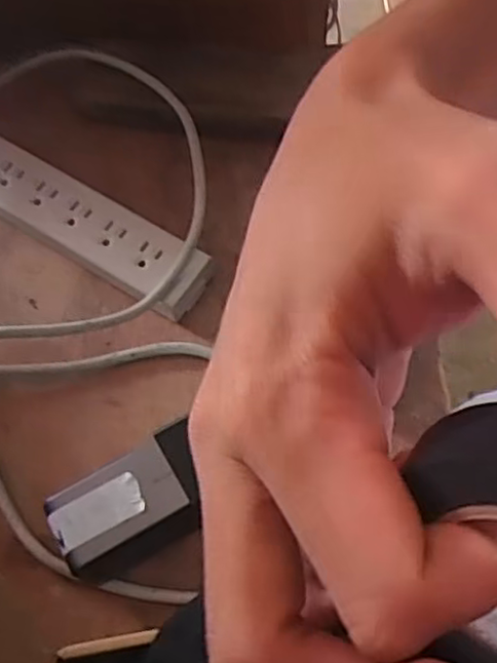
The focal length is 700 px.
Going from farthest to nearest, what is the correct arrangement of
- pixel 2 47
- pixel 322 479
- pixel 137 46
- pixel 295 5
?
pixel 295 5
pixel 2 47
pixel 137 46
pixel 322 479

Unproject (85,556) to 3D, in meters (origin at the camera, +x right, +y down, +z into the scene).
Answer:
(-0.091, 0.126, 0.387)

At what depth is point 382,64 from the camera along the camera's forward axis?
0.170 m

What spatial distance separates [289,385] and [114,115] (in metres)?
0.465

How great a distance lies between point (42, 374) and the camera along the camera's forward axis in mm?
491

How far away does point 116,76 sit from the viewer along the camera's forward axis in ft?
1.823

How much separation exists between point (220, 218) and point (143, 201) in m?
0.060

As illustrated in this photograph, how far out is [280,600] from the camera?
5.70 inches

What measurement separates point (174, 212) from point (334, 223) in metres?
0.391

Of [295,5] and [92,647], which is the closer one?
[92,647]

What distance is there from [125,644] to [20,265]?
0.294 m

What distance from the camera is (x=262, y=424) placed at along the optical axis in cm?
13.9

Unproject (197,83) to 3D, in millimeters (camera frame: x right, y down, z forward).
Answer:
(-40, -196, 557)

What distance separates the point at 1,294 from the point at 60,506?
0.634 feet

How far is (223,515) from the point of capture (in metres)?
0.154

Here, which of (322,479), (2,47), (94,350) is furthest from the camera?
(2,47)

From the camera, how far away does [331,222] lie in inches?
5.82

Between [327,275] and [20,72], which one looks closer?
[327,275]

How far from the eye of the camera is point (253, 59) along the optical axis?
57.4 centimetres

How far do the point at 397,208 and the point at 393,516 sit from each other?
5.8 cm

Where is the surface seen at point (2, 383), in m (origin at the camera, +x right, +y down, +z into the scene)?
(-0.171, 0.036, 0.486)

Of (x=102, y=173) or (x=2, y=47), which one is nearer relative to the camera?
(x=102, y=173)

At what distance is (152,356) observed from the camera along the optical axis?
1.624 feet
